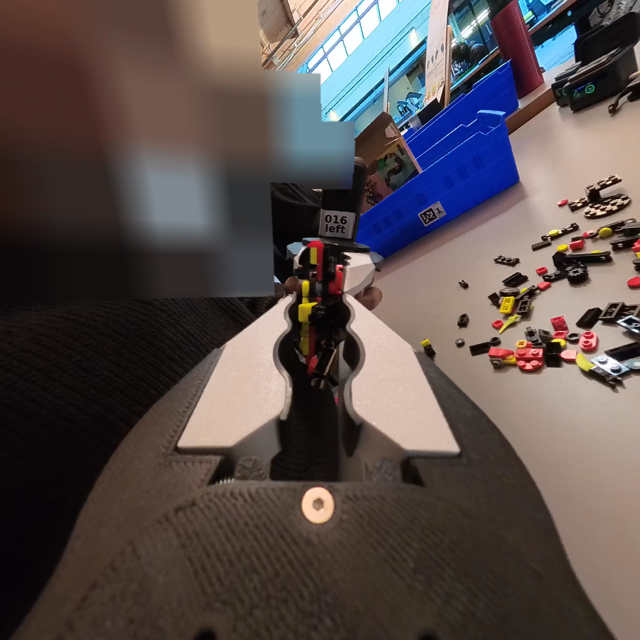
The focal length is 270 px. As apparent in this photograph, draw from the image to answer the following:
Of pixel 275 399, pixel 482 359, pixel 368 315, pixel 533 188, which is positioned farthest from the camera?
pixel 533 188

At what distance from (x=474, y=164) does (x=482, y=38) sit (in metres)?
5.377

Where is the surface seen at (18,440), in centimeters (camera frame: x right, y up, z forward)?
(-13.0, -5.2, 11.6)

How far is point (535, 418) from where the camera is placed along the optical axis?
0.169 m

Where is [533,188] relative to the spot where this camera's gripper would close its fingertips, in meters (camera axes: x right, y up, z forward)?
(0.307, 0.175, 0.234)

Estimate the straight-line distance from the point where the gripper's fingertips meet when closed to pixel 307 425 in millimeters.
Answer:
158

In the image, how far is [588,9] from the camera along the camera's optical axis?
168.6 centimetres

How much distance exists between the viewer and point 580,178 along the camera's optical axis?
0.329 meters

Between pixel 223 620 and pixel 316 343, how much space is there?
0.106 metres

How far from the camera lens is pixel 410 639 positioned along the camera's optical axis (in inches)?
1.44

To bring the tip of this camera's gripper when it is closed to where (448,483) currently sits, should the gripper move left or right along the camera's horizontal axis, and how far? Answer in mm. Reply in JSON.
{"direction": "right", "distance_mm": 27}

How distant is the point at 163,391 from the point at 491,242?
399 mm

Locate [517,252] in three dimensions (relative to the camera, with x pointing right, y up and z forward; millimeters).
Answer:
(222, 76, 302)

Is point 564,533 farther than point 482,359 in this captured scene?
No

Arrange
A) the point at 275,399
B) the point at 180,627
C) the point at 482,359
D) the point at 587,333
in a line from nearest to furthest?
the point at 180,627
the point at 275,399
the point at 587,333
the point at 482,359

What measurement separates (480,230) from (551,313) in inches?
8.76

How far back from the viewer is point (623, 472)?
0.419 ft

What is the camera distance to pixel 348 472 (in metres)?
0.227

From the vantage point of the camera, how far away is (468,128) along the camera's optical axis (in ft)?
1.826

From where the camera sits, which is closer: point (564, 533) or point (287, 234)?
point (564, 533)

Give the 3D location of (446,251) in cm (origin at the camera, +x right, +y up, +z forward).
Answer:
(19.3, 10.5, 41.2)

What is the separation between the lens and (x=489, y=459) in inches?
2.42

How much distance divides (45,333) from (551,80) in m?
1.077

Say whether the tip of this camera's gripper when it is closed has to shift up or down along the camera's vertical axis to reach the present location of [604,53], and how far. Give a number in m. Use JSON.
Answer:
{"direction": "up", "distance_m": 0.431}

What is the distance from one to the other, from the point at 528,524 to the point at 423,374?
4.0 cm

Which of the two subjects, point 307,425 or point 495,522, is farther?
point 307,425

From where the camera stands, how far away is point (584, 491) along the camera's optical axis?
0.132 metres
